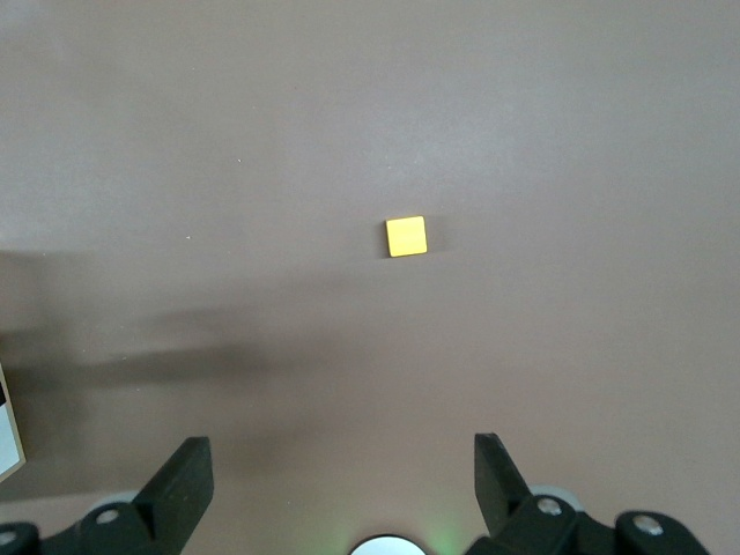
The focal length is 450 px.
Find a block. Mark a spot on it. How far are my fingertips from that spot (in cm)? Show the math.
Where the fingertips would meet: pixel (343, 442), depth ~ 16.4 cm
Block: pixel (407, 235), depth ~ 63.1 cm
Ahead = object depth - fingertip depth = 63.1 - 16.4 = 46.7 cm
Right of the fingertips ~ 6.0 cm
Down from the fingertips ~ -12.2 cm
Straight-line distance = sqrt(ahead**2 + right**2 + down**2) = sqrt(46.7**2 + 6.0**2 + (-12.2)**2) = 48.6 cm
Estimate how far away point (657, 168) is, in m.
0.639
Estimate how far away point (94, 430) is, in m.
0.717
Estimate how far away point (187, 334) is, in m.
0.689
